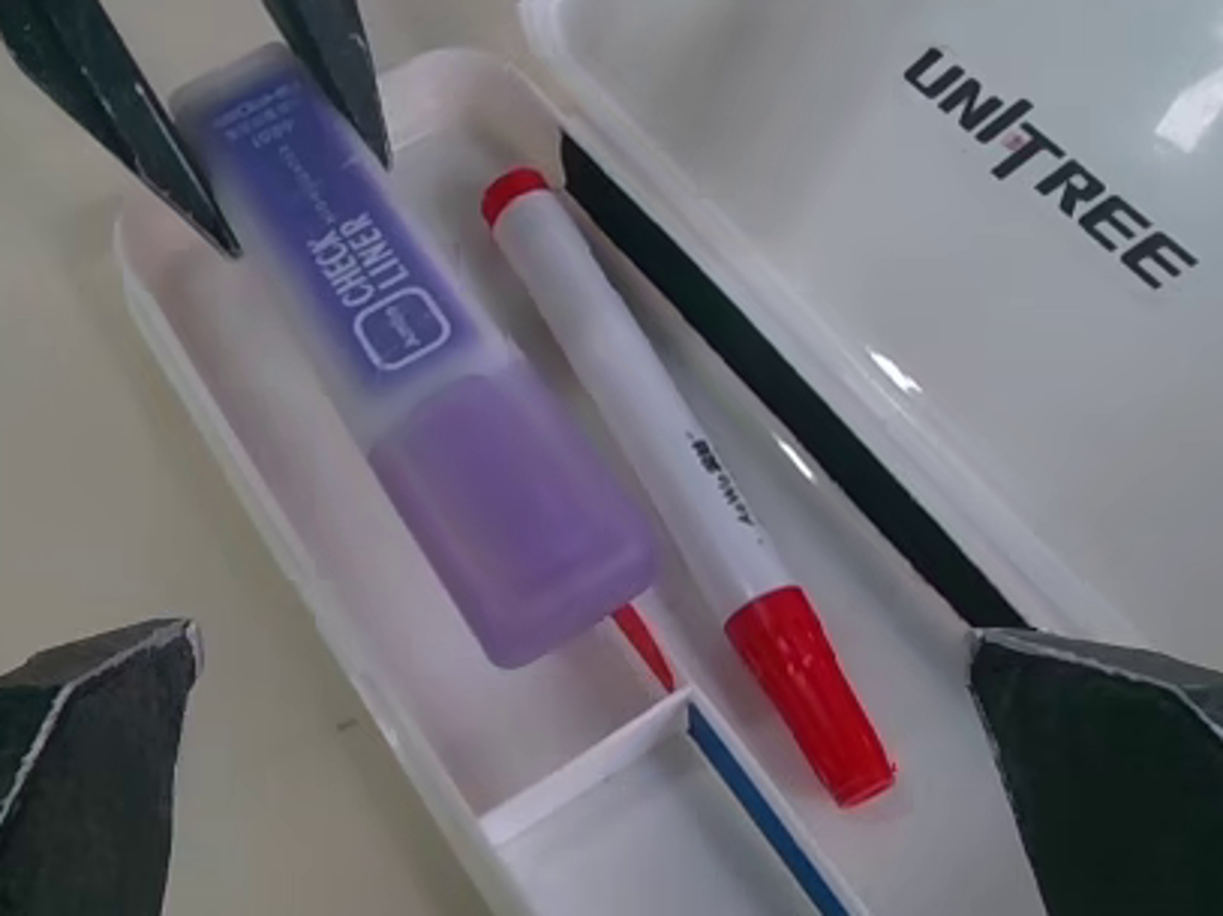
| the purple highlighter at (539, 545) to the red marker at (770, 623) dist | 2 in |
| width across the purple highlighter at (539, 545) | 1 in |
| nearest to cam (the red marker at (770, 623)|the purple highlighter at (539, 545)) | the purple highlighter |
